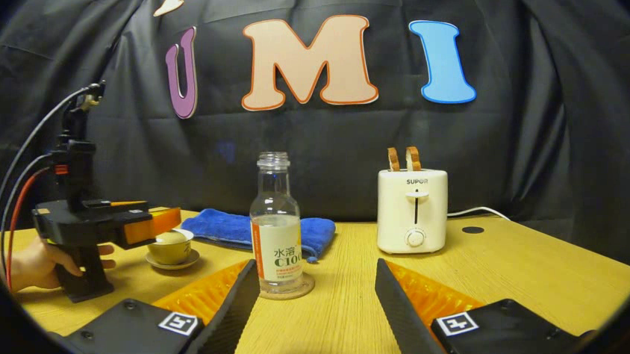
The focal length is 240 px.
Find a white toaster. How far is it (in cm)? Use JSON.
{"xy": [412, 210], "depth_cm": 39.1}
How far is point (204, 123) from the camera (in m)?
0.688
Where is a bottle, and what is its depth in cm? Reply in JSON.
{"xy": [276, 230], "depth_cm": 27.4}
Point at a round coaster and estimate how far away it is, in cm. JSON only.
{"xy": [301, 290], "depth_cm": 29.0}
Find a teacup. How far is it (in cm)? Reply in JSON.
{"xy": [170, 248], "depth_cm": 29.2}
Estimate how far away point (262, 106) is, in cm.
64.7
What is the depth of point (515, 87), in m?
0.525
